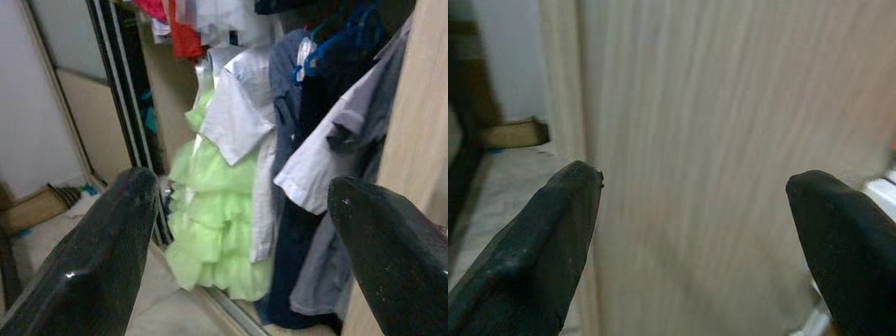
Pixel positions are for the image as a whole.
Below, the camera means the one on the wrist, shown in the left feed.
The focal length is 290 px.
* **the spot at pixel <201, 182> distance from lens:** 635 mm
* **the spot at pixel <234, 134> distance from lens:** 589 mm
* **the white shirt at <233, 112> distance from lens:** 578 mm
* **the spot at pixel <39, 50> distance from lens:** 1230 mm
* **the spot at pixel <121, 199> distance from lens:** 75 mm
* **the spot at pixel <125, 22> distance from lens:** 750 mm
